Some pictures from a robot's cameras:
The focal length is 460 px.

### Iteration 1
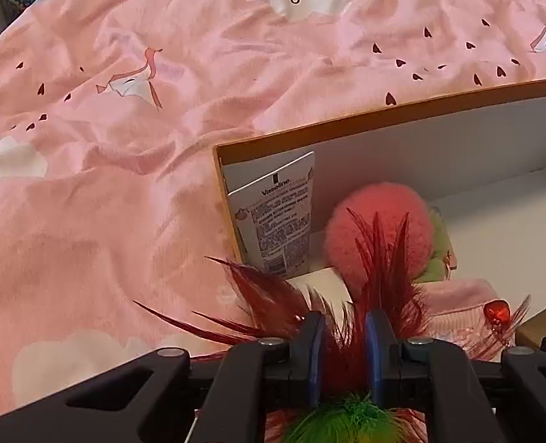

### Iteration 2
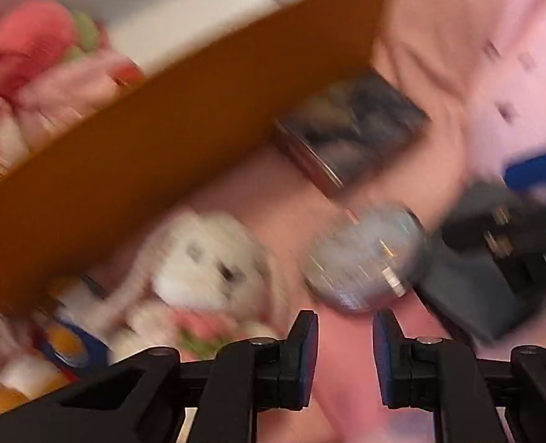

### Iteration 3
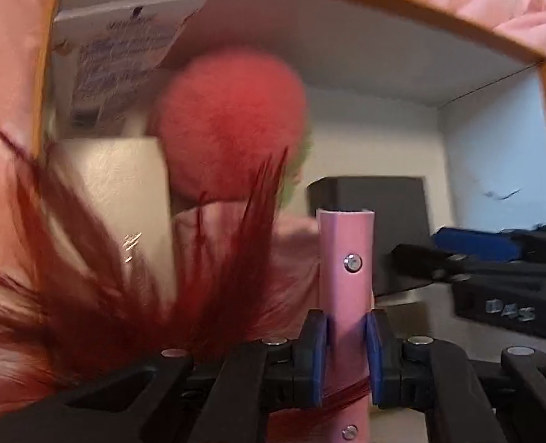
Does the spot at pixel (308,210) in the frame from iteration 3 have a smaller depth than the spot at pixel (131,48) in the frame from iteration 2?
Yes.

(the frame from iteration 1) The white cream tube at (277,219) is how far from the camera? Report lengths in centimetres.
28.8 cm.

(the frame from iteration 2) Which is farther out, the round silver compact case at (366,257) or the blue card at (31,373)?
The round silver compact case.

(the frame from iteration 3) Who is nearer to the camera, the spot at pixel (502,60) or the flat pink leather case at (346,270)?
The flat pink leather case at (346,270).

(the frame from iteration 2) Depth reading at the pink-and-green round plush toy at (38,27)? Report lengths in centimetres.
28.4 cm.

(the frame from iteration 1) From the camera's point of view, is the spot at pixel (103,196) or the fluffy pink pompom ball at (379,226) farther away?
The spot at pixel (103,196).

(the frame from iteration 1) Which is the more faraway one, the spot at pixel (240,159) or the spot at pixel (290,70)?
The spot at pixel (290,70).

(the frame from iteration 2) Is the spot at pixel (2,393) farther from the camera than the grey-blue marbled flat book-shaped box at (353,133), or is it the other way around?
The grey-blue marbled flat book-shaped box at (353,133).

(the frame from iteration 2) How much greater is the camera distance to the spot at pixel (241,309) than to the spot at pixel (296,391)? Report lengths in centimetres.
12.5 cm.

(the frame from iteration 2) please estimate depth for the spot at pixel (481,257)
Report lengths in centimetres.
21.6 cm.

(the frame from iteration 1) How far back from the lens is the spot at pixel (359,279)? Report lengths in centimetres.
30.0 cm.

